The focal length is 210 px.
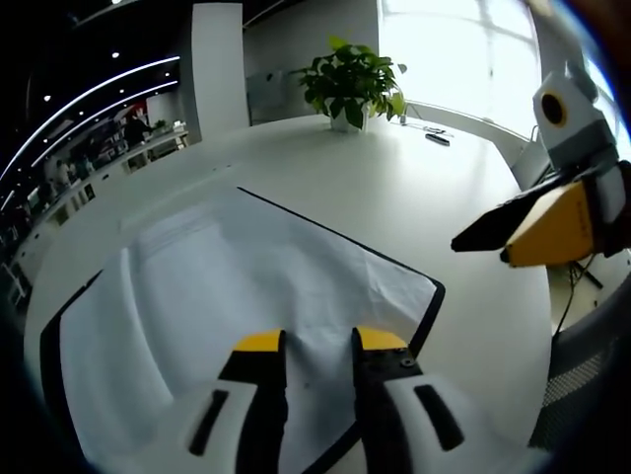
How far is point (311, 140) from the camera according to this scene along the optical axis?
559 mm

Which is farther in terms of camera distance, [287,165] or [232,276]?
[287,165]

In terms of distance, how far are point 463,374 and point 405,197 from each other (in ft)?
0.781

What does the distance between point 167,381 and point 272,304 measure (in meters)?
0.098

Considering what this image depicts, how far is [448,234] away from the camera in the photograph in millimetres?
205

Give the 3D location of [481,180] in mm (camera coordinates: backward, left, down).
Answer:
(-347, -367, -128)

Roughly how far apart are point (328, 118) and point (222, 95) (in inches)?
79.19

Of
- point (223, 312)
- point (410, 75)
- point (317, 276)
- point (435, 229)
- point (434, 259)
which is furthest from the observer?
point (410, 75)

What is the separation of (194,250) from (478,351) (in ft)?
0.868

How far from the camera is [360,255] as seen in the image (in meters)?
0.167

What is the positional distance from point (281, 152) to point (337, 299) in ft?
1.380

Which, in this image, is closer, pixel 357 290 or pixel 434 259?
pixel 357 290

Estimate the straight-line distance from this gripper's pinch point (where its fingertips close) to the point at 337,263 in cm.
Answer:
6.3

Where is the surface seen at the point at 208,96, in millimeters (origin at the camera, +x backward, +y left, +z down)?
(-1872, 1358, -1749)

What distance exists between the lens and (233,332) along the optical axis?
11.8cm

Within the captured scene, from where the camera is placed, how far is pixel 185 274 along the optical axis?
157 mm

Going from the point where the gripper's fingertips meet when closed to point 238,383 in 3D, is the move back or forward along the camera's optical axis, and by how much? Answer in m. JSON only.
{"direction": "back", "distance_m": 0.054}

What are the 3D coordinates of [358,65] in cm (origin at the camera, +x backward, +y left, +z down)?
(-49.6, -13.1, -55.8)

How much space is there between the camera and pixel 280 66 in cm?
225.3

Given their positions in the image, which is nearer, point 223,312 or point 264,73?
point 223,312

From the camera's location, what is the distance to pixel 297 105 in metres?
2.504

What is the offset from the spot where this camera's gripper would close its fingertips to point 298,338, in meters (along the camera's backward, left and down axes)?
(-0.001, 0.016, 0.003)

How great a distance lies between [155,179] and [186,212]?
363mm

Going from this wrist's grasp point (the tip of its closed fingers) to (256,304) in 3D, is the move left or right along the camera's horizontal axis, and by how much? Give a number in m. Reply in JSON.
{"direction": "left", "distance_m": 0.046}

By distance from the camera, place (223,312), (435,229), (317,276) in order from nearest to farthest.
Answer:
(223,312), (317,276), (435,229)

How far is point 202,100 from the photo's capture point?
72.45 inches

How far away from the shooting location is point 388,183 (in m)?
0.310
